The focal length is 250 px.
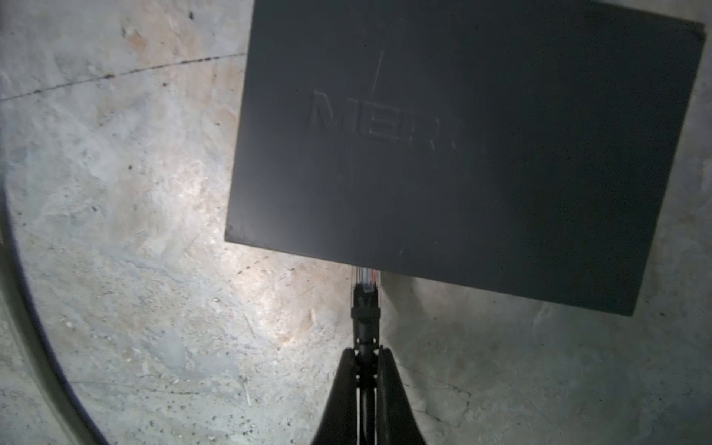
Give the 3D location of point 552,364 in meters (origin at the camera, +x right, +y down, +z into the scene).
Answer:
(0.091, 0.067, 0.123)

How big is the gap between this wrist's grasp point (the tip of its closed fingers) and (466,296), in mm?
57

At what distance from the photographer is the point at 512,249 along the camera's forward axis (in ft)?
0.311

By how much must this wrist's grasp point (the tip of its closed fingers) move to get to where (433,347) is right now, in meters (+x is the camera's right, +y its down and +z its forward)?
(0.033, 0.008, 0.027)

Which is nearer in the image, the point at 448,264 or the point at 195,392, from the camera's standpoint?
the point at 448,264

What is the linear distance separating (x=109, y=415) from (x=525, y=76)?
23.8 centimetres

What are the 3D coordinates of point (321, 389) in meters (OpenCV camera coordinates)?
(-0.022, 0.079, 0.123)

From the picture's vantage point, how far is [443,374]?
123 mm

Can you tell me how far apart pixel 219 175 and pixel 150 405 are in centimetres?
11.3

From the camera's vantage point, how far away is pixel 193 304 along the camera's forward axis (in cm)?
12.0

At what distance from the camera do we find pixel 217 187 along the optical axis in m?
0.116

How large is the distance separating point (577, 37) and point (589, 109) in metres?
0.025

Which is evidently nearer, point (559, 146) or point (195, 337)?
point (559, 146)

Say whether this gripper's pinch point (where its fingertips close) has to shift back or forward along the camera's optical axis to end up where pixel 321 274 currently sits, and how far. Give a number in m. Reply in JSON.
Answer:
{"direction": "forward", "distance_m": 0.024}

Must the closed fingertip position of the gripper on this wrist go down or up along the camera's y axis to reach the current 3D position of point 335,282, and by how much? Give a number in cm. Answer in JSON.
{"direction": "up", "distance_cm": 2.2}

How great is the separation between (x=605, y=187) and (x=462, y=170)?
0.178 feet

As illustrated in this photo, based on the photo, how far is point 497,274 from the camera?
0.311 ft

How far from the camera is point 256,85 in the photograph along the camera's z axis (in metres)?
0.088

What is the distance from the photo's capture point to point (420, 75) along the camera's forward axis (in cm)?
9.4

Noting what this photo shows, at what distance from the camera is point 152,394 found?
12.4 cm

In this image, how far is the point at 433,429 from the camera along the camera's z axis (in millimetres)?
125

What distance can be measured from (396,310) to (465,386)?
0.050m

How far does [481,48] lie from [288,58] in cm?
7.2

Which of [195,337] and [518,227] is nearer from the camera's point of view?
[518,227]

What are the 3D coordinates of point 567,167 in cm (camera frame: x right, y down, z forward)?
(7.7, -1.8, 9.6)
